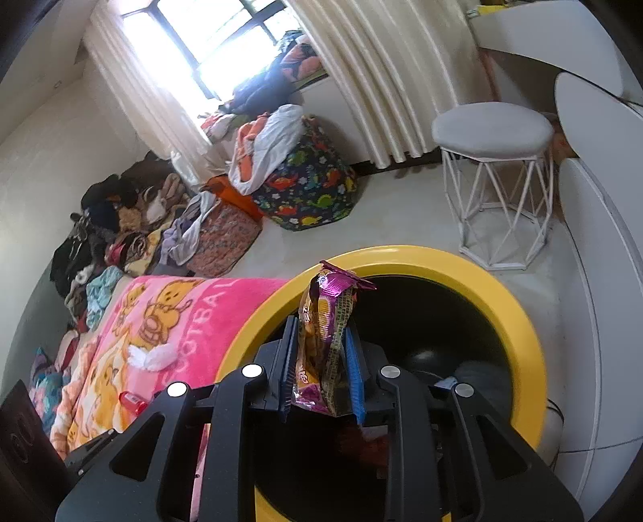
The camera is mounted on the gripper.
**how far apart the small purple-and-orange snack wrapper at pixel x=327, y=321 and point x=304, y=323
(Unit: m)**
Around 0.011 m, point to point.

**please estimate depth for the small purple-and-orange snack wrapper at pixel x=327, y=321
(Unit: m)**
0.110 m, roughly.

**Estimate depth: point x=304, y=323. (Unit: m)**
Point x=304, y=323 sits about 0.113 m away.

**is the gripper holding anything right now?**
yes, it's got a shiny, crinkled snack wrapper pinched between its jaws.

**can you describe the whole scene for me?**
it's a messy bedroom seen from above, with a black gripper over a dark bin that has a yellow rim. a pink cartoon blanket lies on the left near a big heap of clothes, and a patterned bag stuffed with laundry sits by the curtained window. a stool with a grey cushion and white wire legs stands on the pale floor to the right, near some white curved furniture.

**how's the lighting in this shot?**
it's daylight from the window, which looks blown out, while the inside of the bin stays dark.

